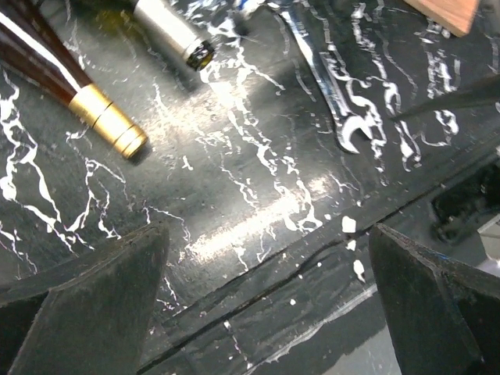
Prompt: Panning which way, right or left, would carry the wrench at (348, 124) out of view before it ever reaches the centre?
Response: left

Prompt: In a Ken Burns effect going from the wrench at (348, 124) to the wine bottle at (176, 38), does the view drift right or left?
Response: left

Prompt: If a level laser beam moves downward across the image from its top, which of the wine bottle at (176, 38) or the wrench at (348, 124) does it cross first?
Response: the wine bottle

